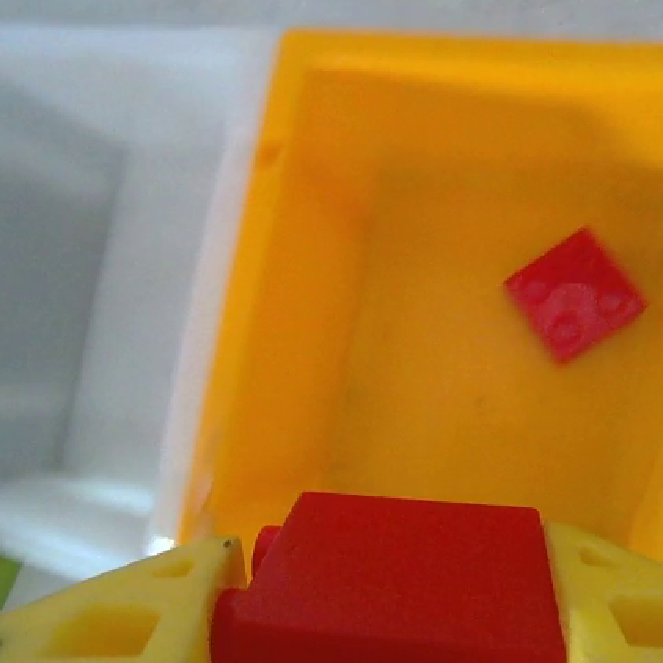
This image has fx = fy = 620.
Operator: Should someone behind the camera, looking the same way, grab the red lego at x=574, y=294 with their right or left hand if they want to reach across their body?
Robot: Left
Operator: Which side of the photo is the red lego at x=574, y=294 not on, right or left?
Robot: Left
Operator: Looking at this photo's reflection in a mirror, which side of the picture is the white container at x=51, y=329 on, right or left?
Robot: Right
